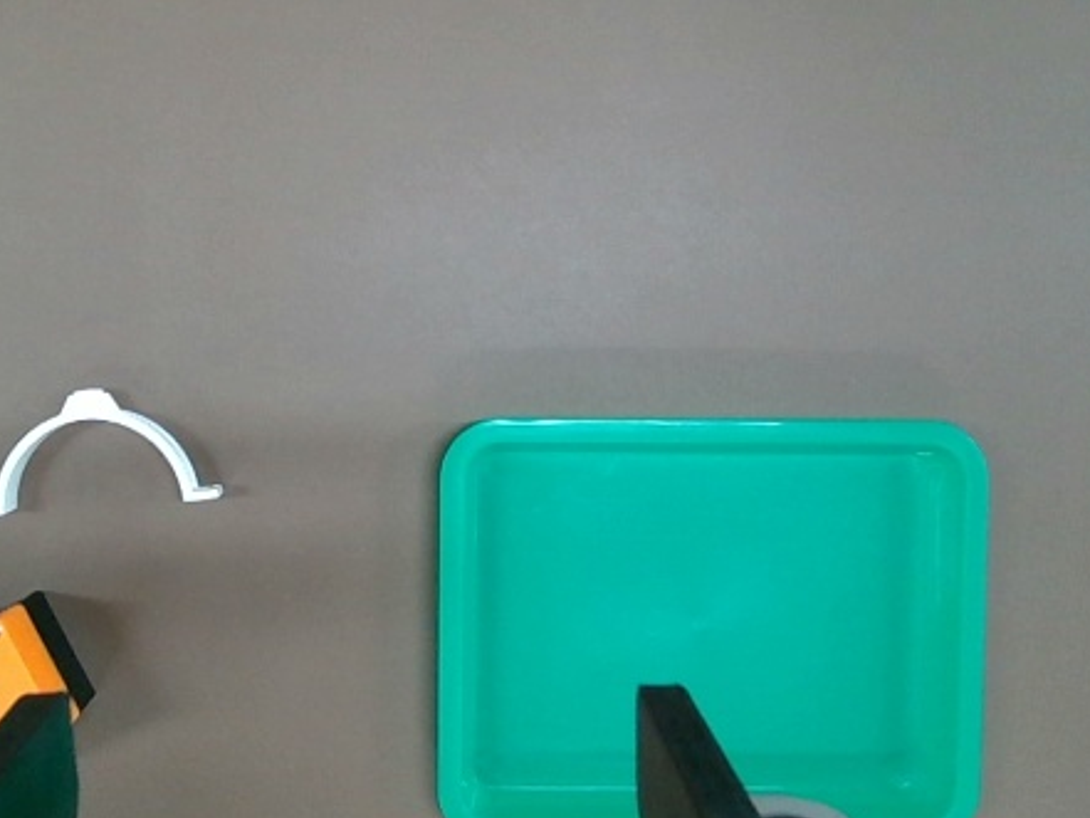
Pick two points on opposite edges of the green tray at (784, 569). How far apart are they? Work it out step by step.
True size ≈ 33.5 cm
Opposite edges: (441, 633), (982, 633)
Size in pixels = 982 - 441 = 541 px
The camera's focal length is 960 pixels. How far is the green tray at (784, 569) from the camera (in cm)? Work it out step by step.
Distance = focal length · true size / size in pixels = 960 · 33.5 / 541 = 59.4 cm
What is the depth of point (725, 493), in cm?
60.2
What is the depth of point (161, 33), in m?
0.591
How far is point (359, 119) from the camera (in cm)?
59.4
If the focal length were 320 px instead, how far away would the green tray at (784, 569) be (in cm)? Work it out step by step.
Distance = focal length · true size / size in pixels = 320 · 33.5 / 541 = 19.8 cm
